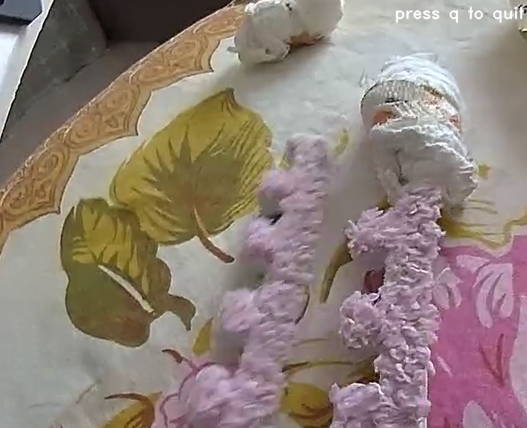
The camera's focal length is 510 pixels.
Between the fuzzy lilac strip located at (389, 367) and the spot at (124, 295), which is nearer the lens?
Going with the fuzzy lilac strip located at (389, 367).
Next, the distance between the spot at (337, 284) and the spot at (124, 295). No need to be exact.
Straight line: 4 inches.
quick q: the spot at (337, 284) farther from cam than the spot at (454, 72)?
nope
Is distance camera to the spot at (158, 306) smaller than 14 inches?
yep
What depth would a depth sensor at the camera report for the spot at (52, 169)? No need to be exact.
Estimated at 12 inches.
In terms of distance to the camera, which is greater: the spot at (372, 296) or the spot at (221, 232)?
The spot at (221, 232), I'd say.
